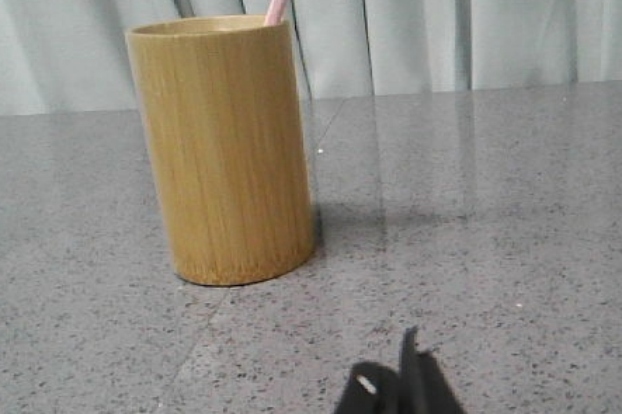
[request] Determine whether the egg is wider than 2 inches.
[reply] Not in this picture
